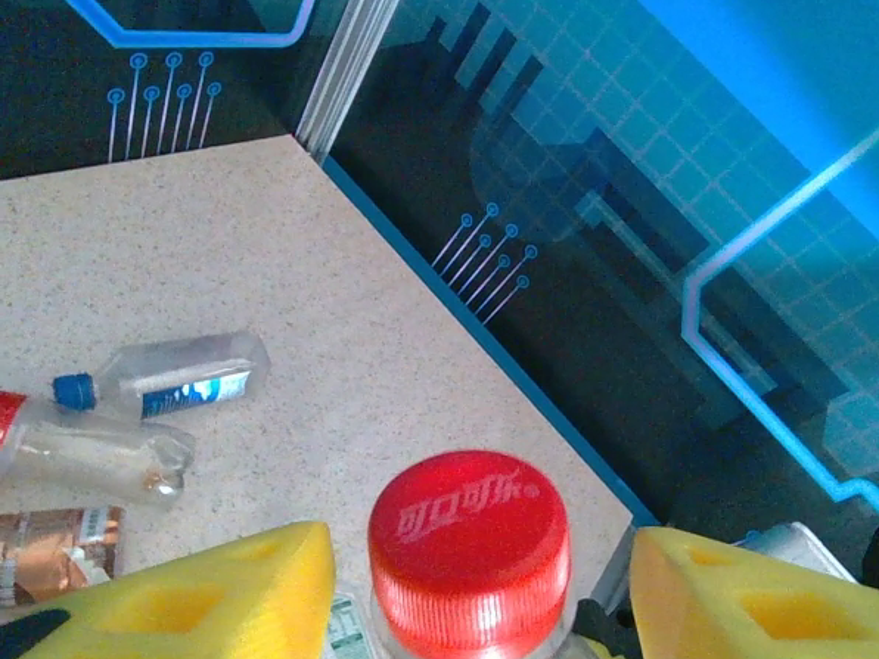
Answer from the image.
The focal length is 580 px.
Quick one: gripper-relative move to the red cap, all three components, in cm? left by 0.2; up by 1.5; back by 1.1
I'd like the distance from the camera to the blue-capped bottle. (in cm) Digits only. 45.9
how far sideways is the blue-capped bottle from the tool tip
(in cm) left by 26.7
